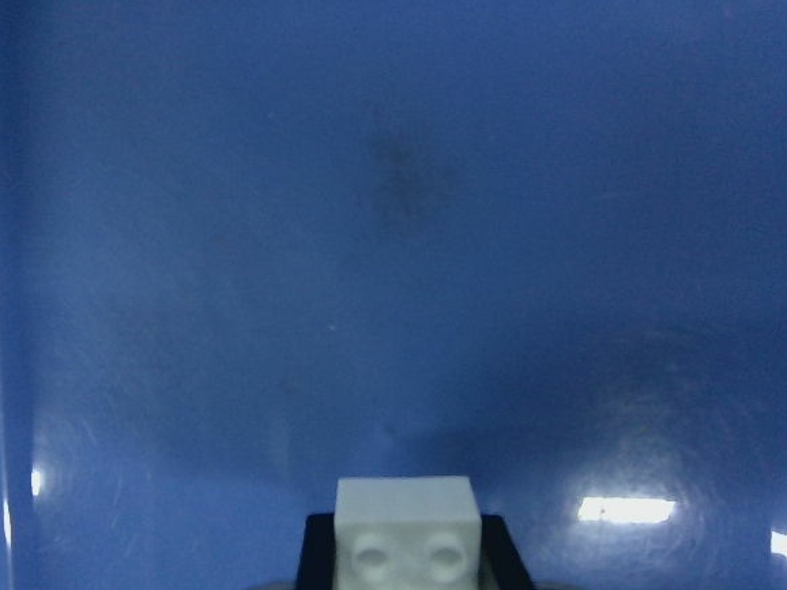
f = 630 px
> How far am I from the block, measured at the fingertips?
26mm.
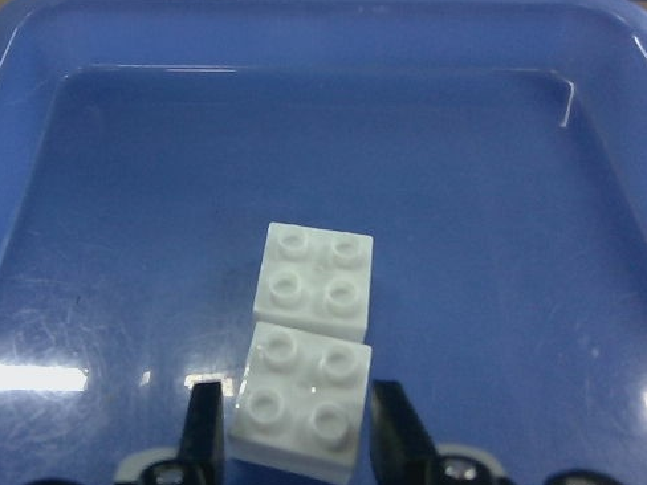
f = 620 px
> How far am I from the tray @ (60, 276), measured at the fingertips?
92mm.
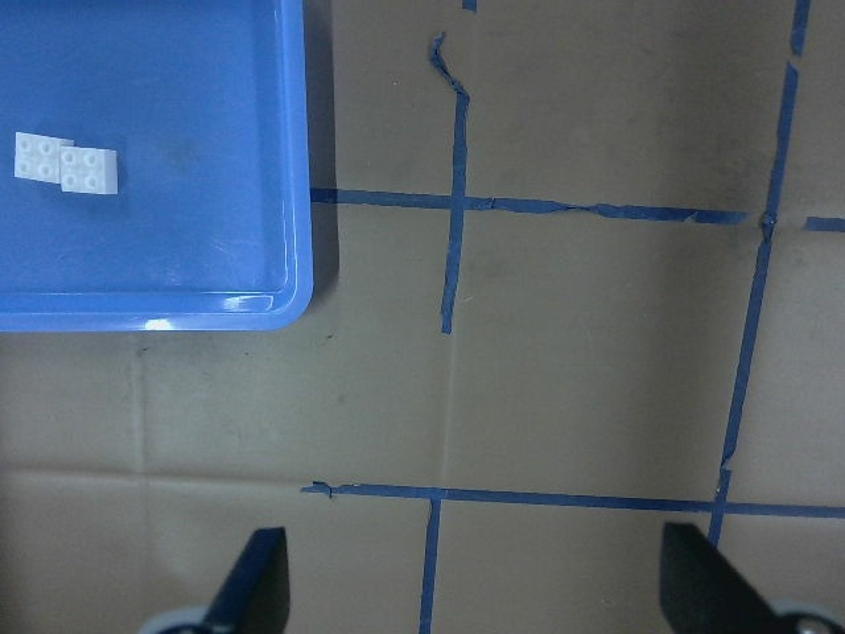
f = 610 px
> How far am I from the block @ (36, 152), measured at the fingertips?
441mm.
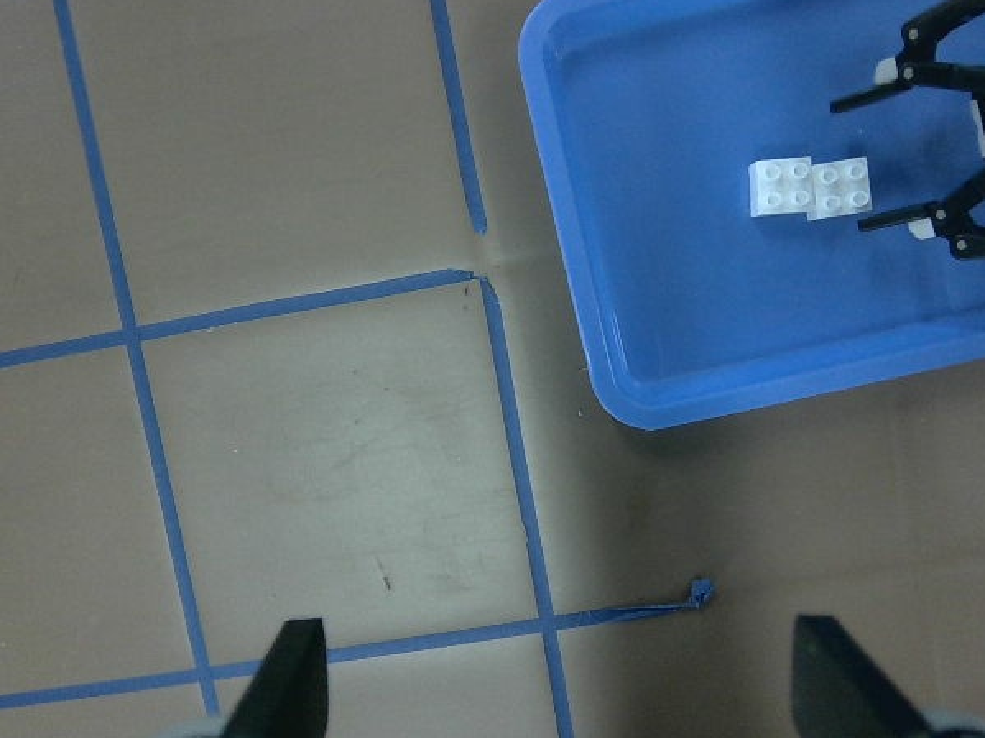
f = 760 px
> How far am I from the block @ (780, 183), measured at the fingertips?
370mm.
